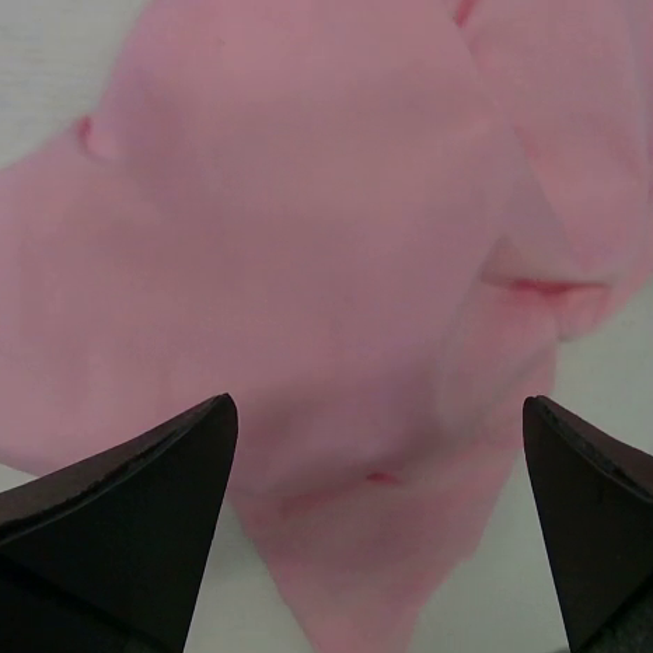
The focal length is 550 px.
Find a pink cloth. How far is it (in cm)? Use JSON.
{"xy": [344, 213], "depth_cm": 27.4}
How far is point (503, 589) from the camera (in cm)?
30.1
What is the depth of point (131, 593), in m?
0.09
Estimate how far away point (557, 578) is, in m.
0.12
